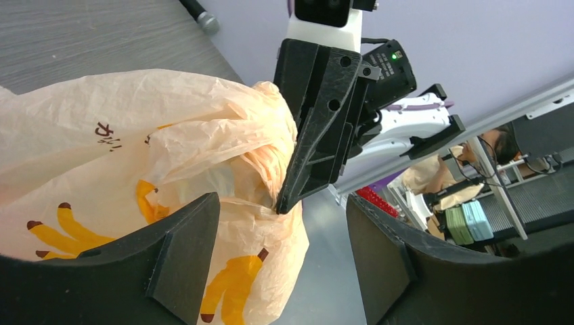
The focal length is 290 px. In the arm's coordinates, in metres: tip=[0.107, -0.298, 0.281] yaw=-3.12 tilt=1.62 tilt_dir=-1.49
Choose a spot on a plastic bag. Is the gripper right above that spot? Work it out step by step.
Plastic bag: at (102, 169)
Where the gripper would land: (245, 218)
Offset right in the picture ≈ -0.068 m
Offset up in the picture ≈ 0.018 m
Picture right, in the arm's axes = (cos(yaw), sin(yaw)) = (cos(-3.12), sin(-3.12)) = (-1.000, -0.022)
Picture up, in the arm's axes = (-sin(yaw), cos(yaw)) = (0.022, -1.000)
Move = offset right × picture right + offset up × picture up = -0.068 × (-1.000, -0.022) + 0.018 × (0.022, -1.000) = (0.068, -0.017) m
Goal = tip + move = (0.107, -0.298) + (0.068, -0.017) = (0.175, -0.315) m
Length of the move = √(0.068² + (-0.017)²) = 0.070 m
Lined up (within 0.02 m)? 0.070 ≥ 0.02, so no
